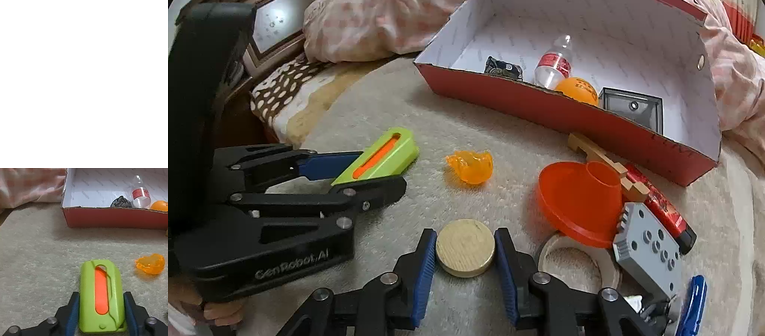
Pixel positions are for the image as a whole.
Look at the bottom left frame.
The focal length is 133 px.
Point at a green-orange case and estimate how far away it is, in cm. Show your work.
Position in the image: (101, 297)
Opposite edges: (79, 296), (122, 296)
Apparent size = 122 − 79 = 43 px
Actual size ≈ 3.7 cm
Depth = focal length × actual size / apparent size = 133 × 3.7 / 43 = 11.4 cm
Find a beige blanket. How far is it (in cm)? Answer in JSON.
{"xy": [29, 254], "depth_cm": 15.5}
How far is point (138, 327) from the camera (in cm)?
7.4
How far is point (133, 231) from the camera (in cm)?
19.1
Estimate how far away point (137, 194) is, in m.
0.187
